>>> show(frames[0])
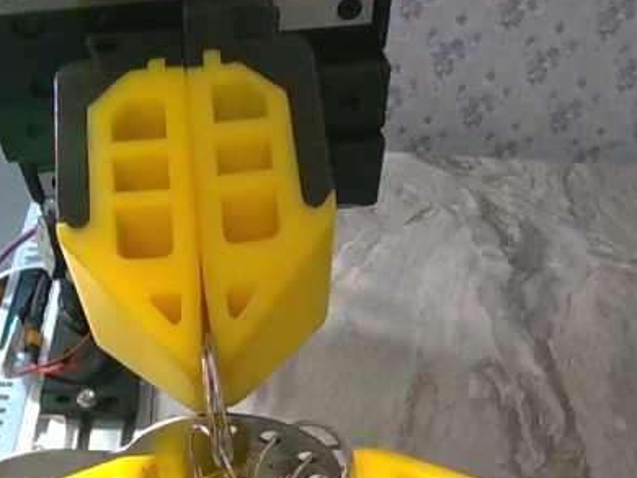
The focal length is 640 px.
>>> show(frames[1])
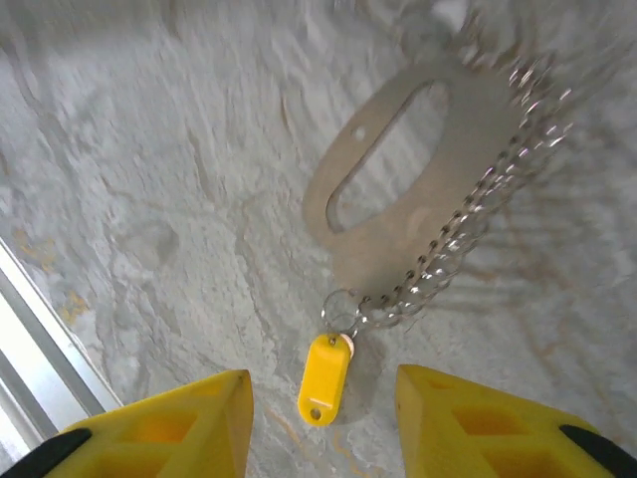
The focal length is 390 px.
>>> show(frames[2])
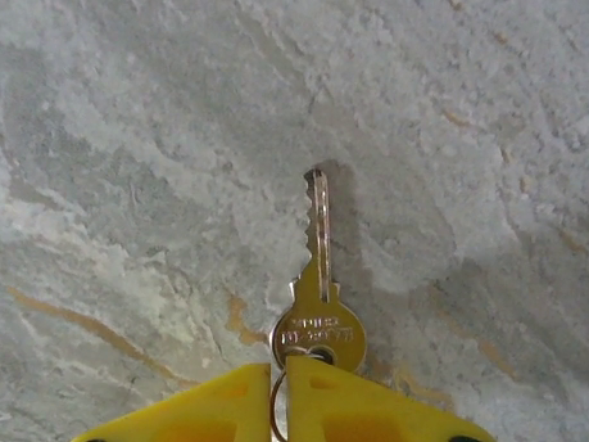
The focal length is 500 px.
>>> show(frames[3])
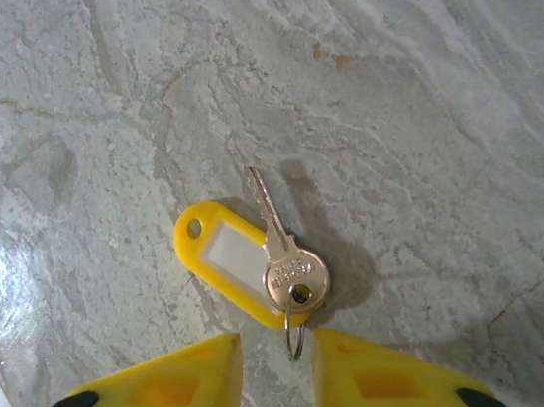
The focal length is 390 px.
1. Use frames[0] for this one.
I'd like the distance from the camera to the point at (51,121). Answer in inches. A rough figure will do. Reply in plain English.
It's 6 inches away.
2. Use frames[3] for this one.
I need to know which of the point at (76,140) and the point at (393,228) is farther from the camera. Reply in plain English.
That's the point at (76,140).
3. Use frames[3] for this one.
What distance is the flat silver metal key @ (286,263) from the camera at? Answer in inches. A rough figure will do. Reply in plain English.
About 4 inches.
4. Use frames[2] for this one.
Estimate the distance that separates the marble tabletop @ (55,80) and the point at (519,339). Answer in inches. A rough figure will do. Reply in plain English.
Close to 4 inches.
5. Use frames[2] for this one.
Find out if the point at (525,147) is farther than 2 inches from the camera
yes
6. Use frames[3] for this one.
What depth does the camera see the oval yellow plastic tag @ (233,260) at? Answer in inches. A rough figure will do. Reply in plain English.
4 inches.
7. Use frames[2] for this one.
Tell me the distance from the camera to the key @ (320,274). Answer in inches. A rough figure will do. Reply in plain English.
The key @ (320,274) sits about 4 inches away.
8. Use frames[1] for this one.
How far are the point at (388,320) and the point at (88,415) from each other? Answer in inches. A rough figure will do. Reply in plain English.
Best guess: 7 inches.
